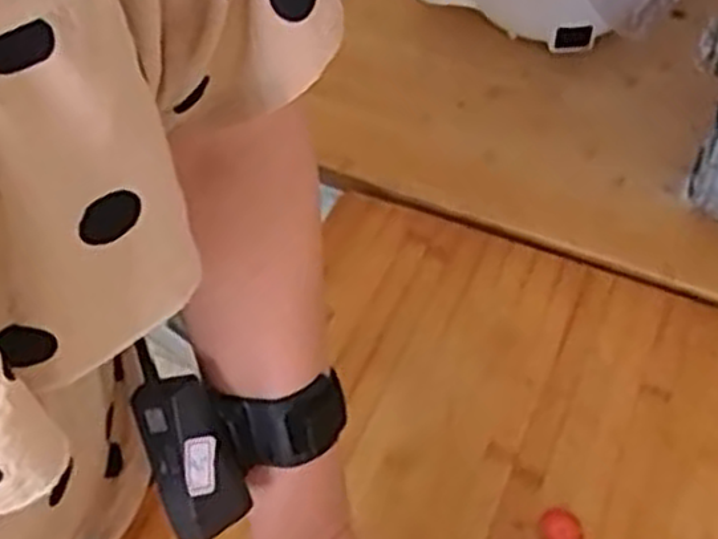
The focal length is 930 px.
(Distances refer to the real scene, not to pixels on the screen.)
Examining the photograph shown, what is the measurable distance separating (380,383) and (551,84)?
0.311 metres

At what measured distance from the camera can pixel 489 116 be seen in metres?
0.749

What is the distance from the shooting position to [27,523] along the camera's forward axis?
0.387m

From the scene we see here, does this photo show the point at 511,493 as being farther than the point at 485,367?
No

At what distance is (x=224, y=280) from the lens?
39.3 cm

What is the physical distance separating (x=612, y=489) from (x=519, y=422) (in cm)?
6.8

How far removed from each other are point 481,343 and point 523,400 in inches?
2.05

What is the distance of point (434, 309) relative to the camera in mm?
666

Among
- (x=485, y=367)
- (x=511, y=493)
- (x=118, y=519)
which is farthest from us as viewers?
(x=485, y=367)

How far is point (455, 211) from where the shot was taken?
70.5cm

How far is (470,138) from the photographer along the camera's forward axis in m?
0.741

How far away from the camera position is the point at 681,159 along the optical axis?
73.1 centimetres

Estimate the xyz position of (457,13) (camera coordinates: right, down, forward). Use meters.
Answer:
(0.087, -0.229, 0.817)

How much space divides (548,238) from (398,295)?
117 mm

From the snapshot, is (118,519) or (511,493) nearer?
(118,519)

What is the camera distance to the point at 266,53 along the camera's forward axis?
304mm

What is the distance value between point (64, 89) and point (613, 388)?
0.464 metres

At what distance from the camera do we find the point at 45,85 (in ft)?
0.758

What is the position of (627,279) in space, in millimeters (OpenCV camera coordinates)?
(187, 5, 663)

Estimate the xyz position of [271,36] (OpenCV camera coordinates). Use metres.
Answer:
(-0.029, -0.077, 0.299)

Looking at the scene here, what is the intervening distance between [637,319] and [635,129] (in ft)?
0.623

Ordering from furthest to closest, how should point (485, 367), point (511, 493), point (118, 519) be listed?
point (485, 367), point (511, 493), point (118, 519)
